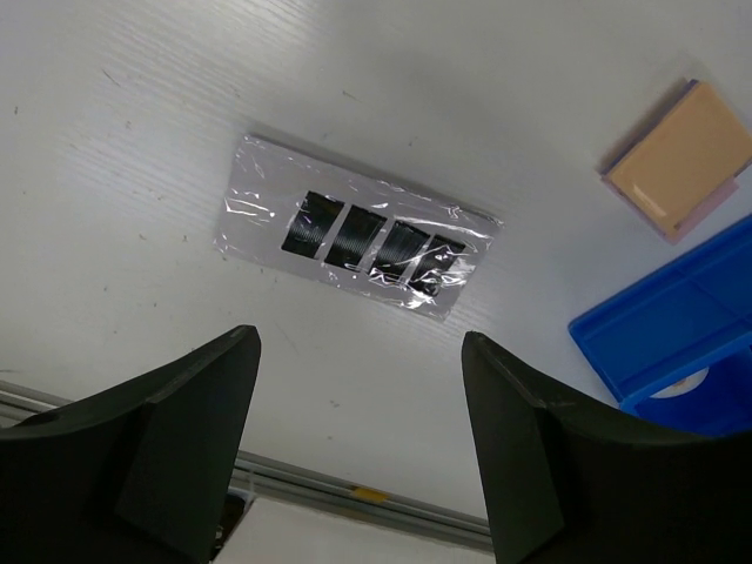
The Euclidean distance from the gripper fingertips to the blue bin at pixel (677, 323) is 249 mm.
